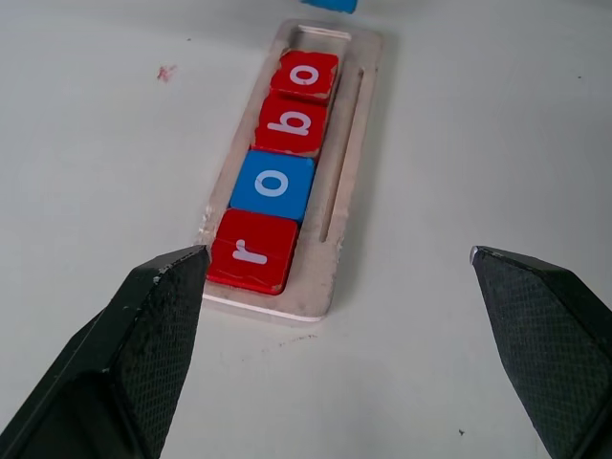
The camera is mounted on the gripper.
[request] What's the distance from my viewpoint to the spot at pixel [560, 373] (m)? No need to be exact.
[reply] Roughly 0.07 meters.
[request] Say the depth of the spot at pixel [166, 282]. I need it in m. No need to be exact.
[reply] The depth is 0.07 meters.
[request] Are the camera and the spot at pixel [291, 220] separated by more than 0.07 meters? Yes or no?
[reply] yes
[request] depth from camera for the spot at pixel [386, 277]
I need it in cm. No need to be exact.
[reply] Close to 15 centimeters.
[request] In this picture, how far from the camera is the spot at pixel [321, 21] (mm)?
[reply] Roughly 214 millimeters from the viewpoint.
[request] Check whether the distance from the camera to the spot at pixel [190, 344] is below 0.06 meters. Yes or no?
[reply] no
